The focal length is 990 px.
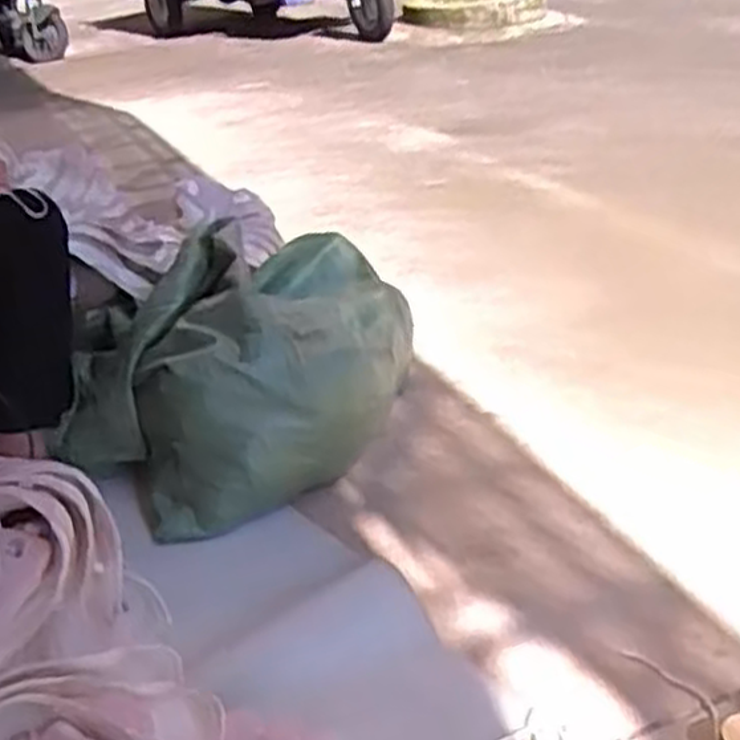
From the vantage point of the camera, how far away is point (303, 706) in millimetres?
1113

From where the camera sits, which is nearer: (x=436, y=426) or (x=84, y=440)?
(x=84, y=440)

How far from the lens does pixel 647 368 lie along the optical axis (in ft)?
6.032

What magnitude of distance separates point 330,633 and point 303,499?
30.7 centimetres

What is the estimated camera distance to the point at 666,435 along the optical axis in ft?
5.390

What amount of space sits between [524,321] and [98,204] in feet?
2.950

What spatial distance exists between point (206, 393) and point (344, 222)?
4.391 ft

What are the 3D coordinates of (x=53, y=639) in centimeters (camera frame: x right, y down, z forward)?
(-31.1, 26.5, 94.8)

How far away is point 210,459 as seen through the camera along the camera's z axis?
1354mm

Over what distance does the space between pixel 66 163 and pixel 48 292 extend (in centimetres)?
22.6

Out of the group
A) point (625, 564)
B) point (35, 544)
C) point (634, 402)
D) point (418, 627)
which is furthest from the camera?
point (634, 402)

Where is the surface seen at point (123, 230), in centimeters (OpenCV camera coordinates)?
(-39.3, -22.2, 156.0)

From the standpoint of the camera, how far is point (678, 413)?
170.2cm

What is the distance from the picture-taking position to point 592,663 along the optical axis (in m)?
1.139

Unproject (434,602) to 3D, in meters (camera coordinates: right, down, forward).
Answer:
(0.078, 0.289, 1.221)

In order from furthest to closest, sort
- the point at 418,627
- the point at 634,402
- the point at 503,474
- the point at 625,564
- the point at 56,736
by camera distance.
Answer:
the point at 634,402
the point at 503,474
the point at 625,564
the point at 418,627
the point at 56,736

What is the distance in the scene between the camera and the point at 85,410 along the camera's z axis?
1392 millimetres

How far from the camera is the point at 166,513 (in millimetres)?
1328

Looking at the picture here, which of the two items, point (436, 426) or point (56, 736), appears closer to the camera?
point (56, 736)

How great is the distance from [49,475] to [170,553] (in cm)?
34.3

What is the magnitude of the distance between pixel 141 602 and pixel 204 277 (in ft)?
1.623

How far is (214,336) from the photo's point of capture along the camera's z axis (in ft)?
4.316

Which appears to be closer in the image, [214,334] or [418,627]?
[418,627]
